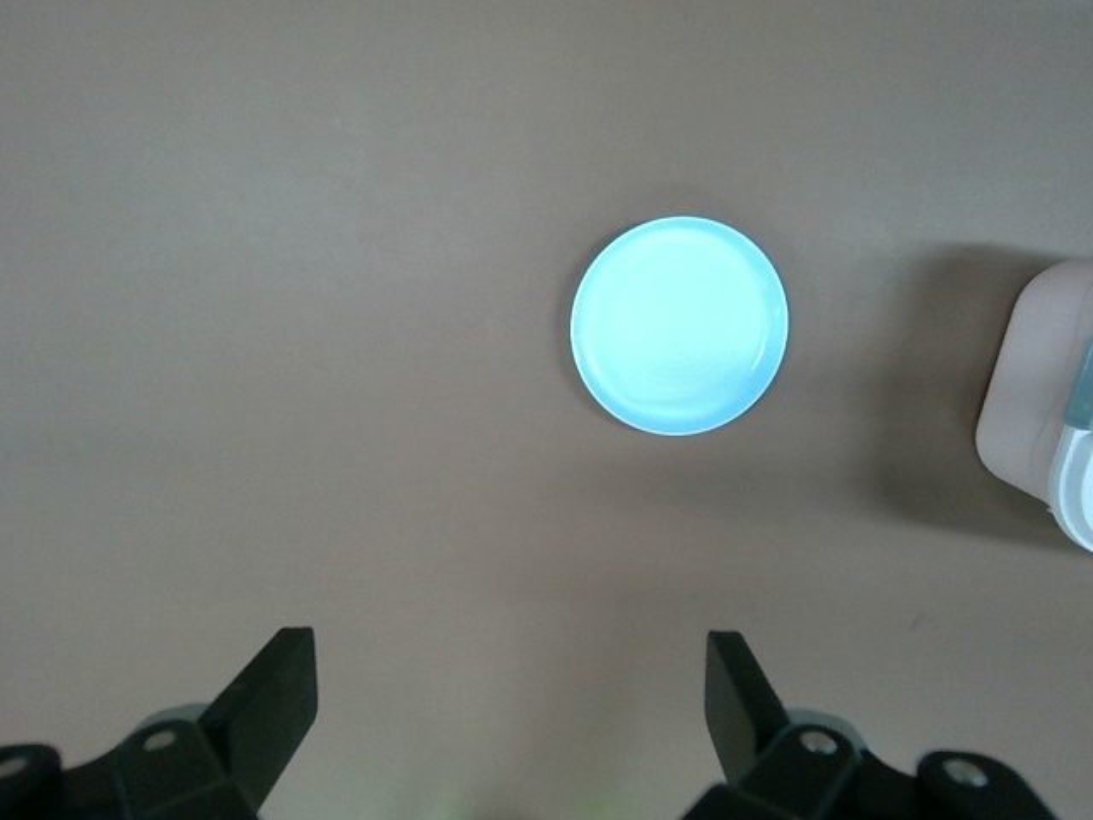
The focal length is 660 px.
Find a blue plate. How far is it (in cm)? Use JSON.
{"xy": [680, 315], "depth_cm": 57.8}
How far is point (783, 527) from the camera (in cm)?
61.7
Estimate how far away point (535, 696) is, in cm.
65.1
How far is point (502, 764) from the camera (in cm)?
66.6
